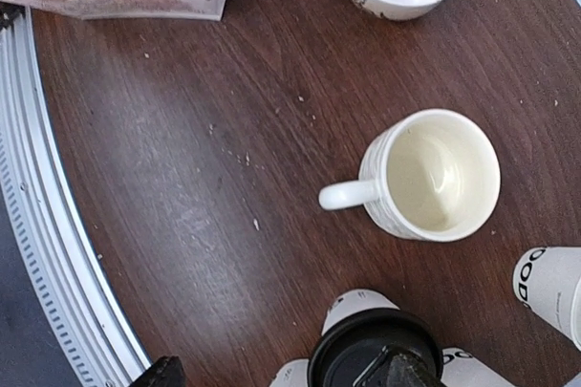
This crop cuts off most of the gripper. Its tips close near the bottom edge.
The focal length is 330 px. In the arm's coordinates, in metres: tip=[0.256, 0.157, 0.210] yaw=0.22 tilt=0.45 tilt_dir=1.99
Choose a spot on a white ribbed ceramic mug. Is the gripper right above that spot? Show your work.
White ribbed ceramic mug: at (429, 183)
Where the gripper would land: (305, 270)
Offset right in the image ≈ 0.116 m
Offset up in the image ≈ 0.075 m
Image right, in the arm's axes = (cos(yaw), sin(yaw)) = (cos(0.22), sin(0.22)) = (0.976, 0.218)
Image up, in the arm's axes = (-sin(yaw), cos(yaw)) = (-0.218, 0.976)
Move = offset right · image right + offset up · image up = 0.116 · (0.976, 0.218) + 0.075 · (-0.218, 0.976) = (0.097, 0.098) m
Goal = tip + move = (0.256, 0.157) + (0.097, 0.098) = (0.353, 0.255) m
Length of the move = √(0.097² + 0.098²) = 0.138 m
Lined up (within 0.02 m)? 0.138 ≥ 0.02, so no
